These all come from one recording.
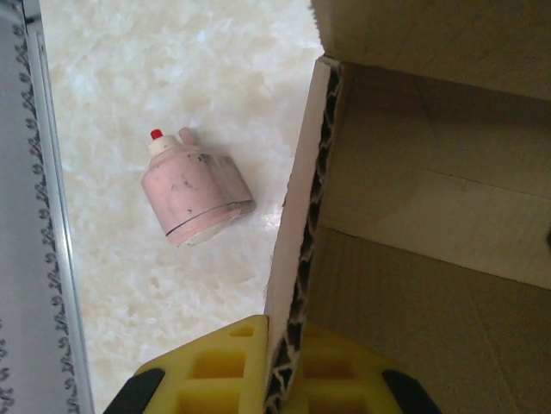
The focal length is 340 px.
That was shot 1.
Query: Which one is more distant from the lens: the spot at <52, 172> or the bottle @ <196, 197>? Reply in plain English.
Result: the spot at <52, 172>
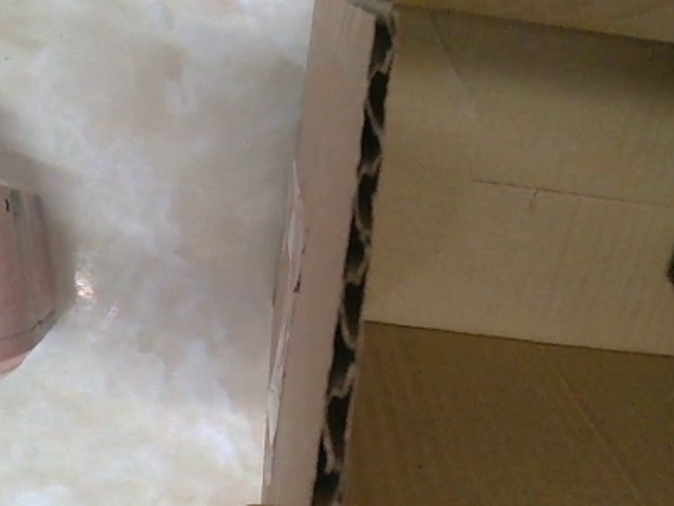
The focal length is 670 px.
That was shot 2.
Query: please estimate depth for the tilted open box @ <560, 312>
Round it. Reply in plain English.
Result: Close to 0.30 m.
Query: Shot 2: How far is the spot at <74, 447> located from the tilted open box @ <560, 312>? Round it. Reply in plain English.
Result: About 0.22 m apart.
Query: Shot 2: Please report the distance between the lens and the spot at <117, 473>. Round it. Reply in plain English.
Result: Roughly 0.27 m from the viewpoint.
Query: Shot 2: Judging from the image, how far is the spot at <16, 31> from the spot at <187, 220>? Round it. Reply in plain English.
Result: 0.10 m
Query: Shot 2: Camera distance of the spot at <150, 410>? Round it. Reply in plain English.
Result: 0.28 m or so.
